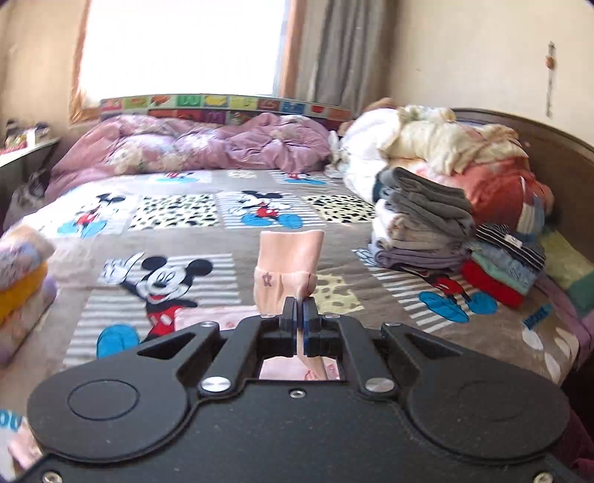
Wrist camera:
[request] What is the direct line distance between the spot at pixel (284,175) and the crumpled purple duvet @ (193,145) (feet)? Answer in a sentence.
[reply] I get 1.7 feet.
